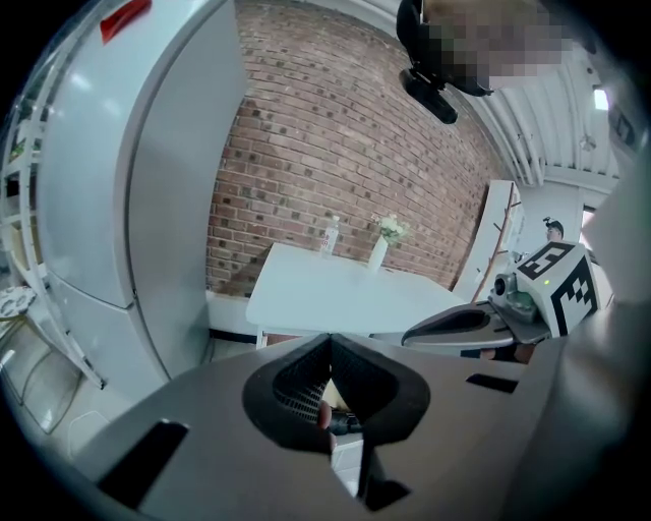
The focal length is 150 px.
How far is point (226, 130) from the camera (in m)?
0.471
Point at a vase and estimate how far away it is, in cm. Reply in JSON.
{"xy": [380, 246], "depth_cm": 80.0}
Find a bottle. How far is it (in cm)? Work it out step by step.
Pixel: (331, 234)
Endpoints: (324, 255), (337, 216)
Size in the image = √((337 − 324)² + (255 − 216)²) = 41 px
True size ≈ 20.6 cm
Distance = focal length × true size / size in the image = 150 × 20.6 / 41 = 75.4 cm
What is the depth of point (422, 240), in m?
1.060
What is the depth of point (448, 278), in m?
1.324
